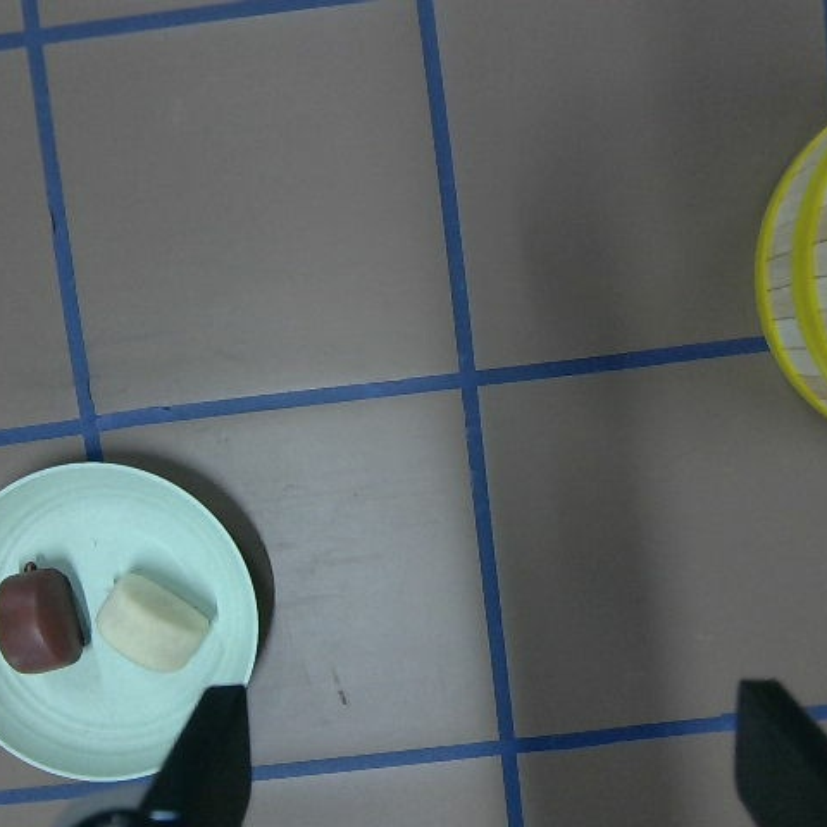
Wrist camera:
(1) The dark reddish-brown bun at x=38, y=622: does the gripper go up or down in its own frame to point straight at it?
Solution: down
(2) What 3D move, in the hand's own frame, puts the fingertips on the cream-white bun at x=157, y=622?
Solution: 0.172 m left, 0.098 m down, 0.306 m forward
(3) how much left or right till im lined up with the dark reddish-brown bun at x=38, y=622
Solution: 0.243 m left
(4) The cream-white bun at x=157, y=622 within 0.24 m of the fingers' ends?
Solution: nope
